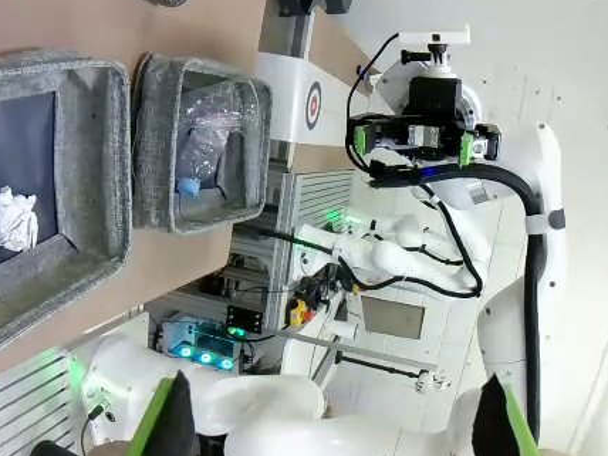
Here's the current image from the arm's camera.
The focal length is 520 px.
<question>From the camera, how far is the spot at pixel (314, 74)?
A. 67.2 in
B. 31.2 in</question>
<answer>A.</answer>
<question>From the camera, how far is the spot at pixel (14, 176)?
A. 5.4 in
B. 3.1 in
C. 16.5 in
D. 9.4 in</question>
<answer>C.</answer>
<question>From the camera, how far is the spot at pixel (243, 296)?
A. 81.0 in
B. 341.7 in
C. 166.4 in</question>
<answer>A.</answer>
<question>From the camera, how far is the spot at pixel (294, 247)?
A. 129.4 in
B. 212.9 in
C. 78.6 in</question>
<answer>C.</answer>
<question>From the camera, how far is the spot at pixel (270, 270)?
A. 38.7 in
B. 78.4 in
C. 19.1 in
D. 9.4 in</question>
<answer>B.</answer>
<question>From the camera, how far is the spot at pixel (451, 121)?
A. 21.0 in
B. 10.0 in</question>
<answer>A.</answer>
